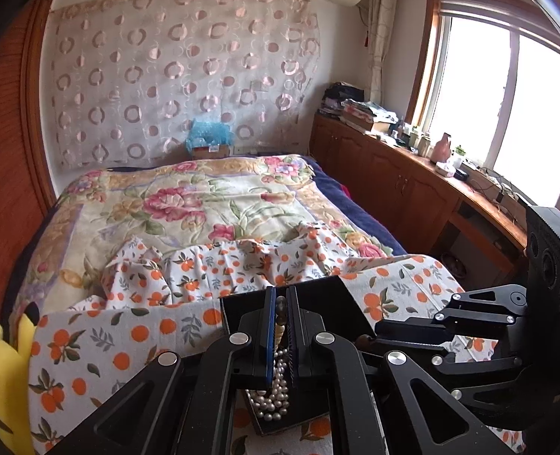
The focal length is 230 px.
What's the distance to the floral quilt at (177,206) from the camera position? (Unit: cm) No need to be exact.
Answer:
Somewhere near 87cm.
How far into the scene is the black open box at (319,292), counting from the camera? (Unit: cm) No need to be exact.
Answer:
Estimated at 24cm.
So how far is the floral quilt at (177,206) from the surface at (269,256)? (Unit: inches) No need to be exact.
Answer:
It's about 19in.
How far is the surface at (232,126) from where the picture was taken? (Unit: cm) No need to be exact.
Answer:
179cm or so.
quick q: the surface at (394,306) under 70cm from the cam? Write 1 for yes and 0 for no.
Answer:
1
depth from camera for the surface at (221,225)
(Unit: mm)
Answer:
Looks like 812mm.
